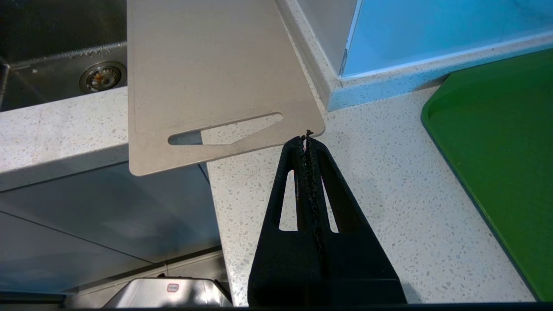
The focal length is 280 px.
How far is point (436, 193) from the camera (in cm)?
32.8
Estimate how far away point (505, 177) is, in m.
0.339
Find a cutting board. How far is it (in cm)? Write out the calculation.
Pixel: (216, 72)
Edge pixels: (128, 87), (307, 84)
Size in the image = √((307 - 128)² + (87 - 84)²) = 179 px
Real size ≈ 25.3 cm
Depth = focal length × real size / size in the image = 280 × 25.3 / 179 = 39.6 cm
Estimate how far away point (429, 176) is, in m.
0.338
